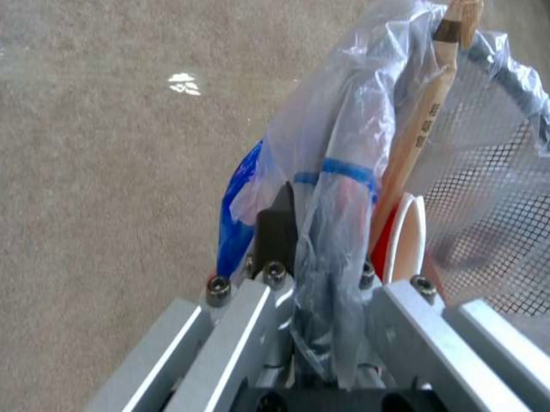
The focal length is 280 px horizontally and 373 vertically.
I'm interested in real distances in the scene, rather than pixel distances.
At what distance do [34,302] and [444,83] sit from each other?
443mm

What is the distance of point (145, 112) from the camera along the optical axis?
0.44 meters

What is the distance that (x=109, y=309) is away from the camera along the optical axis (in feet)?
1.21

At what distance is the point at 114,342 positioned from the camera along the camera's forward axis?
363mm

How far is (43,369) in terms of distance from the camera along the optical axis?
1.069ft

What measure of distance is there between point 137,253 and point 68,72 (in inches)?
8.78

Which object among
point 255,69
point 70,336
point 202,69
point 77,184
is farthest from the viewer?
point 255,69

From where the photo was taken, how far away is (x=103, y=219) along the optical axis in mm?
386

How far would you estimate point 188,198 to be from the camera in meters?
0.45

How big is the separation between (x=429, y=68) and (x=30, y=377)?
44.6cm

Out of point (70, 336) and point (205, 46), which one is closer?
point (70, 336)

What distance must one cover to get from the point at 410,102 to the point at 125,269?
1.254ft

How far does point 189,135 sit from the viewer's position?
1.541 ft

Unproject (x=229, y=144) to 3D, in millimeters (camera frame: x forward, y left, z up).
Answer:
(500, 81, 82)

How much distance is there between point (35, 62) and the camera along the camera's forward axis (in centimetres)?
38.9

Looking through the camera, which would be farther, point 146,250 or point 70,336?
point 146,250

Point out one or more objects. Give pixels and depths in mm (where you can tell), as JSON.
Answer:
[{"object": "trash bin", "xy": [487, 189]}, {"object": "clear plastic liner", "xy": [337, 142]}, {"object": "wooden stick", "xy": [423, 127], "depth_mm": 147}]

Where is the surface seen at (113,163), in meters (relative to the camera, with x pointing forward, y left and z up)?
(0.407, 0.236, 0.046)
